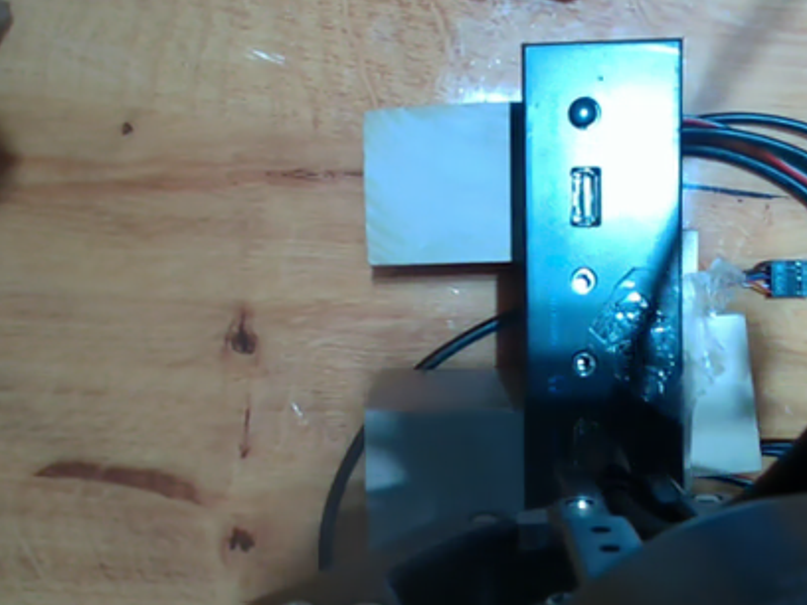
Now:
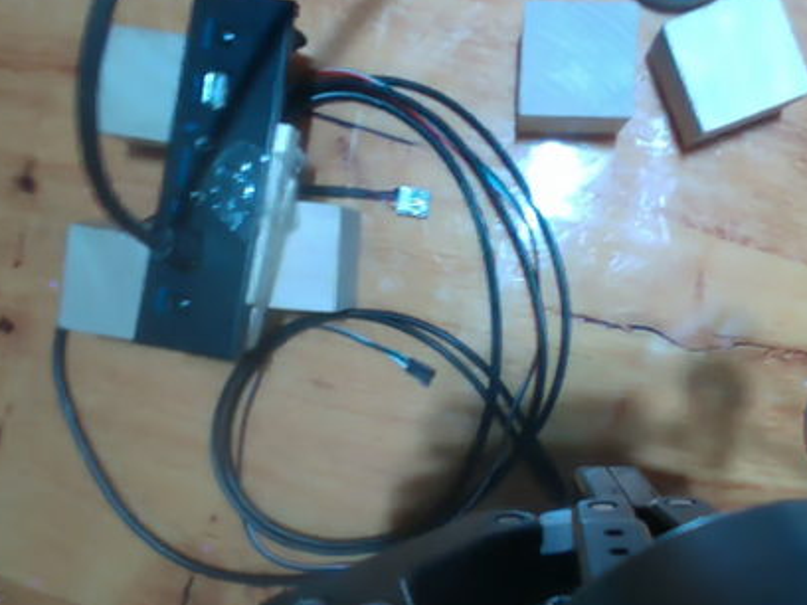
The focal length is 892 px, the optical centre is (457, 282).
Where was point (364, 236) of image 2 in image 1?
hidden
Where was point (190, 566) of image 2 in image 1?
out of view
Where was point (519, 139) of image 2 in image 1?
out of view
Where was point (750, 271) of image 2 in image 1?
out of view
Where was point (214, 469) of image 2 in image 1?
out of view
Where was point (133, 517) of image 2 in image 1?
out of view
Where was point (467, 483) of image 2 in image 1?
out of view
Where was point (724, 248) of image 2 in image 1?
out of view
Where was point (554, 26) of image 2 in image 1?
out of view
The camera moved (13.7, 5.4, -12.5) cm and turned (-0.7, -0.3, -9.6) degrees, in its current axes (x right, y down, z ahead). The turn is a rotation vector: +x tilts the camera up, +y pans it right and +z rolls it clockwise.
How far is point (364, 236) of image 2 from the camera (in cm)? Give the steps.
In image 1: hidden, so can't triangulate
Estimated depth ~ 43.8 cm
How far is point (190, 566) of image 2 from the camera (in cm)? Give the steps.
In image 1: out of view, so can't triangulate
Estimated depth ~ 44.5 cm
